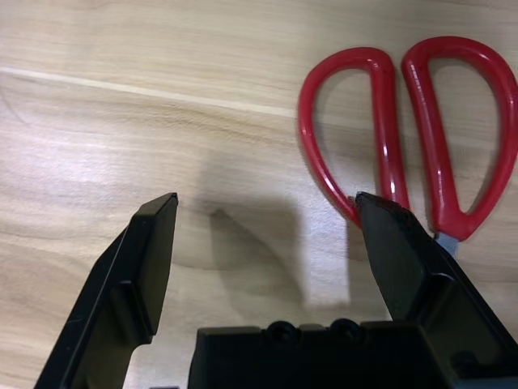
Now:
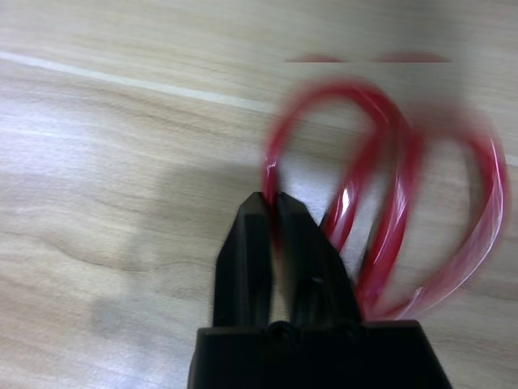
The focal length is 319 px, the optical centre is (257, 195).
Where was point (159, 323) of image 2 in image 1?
hidden
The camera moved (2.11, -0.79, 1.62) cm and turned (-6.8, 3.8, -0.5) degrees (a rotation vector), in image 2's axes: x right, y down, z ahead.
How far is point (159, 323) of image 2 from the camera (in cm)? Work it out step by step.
Same point in image 1: hidden, so can't triangulate
Depth by eye: about 13.8 cm
